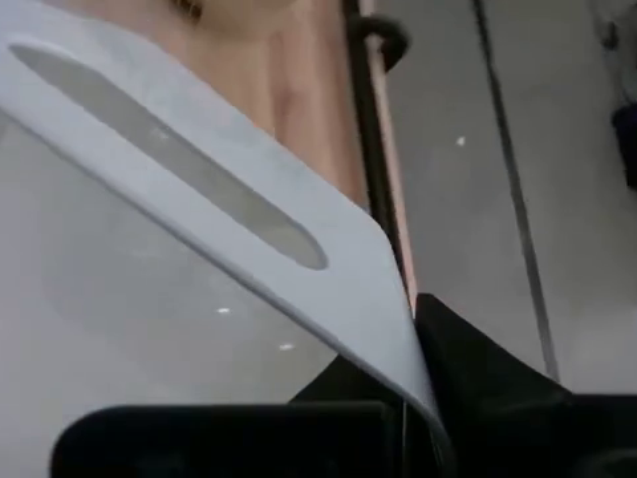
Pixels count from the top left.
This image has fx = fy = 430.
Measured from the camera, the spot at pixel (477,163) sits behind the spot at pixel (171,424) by 1.93 metres.
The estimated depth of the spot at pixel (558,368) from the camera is 1.80 metres.
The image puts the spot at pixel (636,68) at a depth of 2.74 metres.
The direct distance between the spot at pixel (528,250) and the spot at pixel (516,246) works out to 0.08 metres.
